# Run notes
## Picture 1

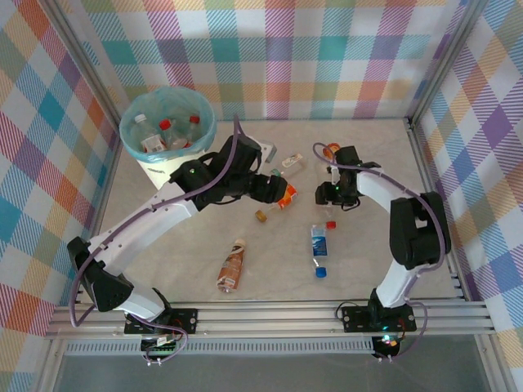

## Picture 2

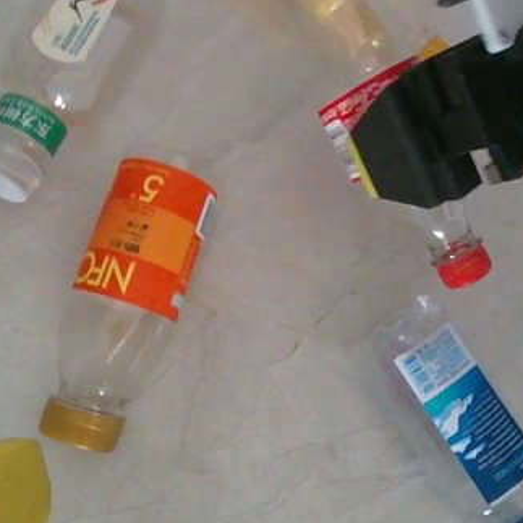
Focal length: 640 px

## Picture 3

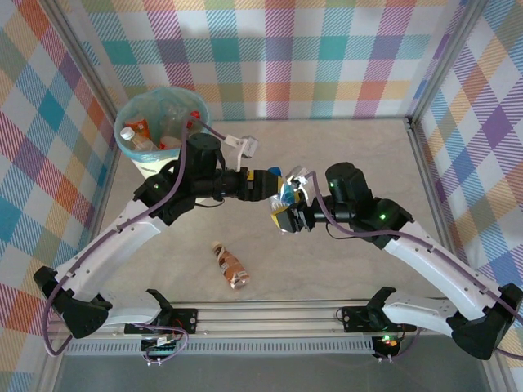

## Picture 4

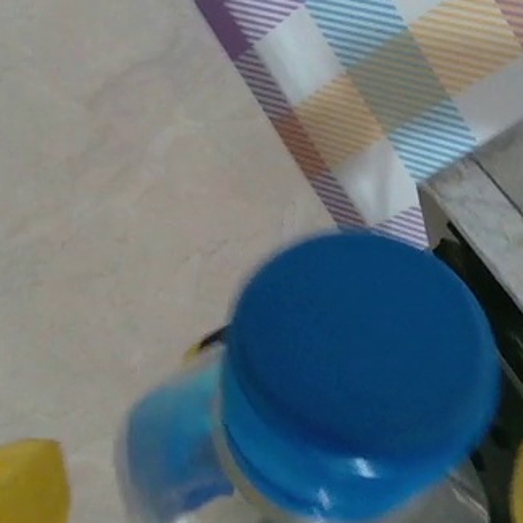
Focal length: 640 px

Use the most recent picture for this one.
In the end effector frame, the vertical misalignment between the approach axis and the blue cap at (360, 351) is 0.03 metres up.
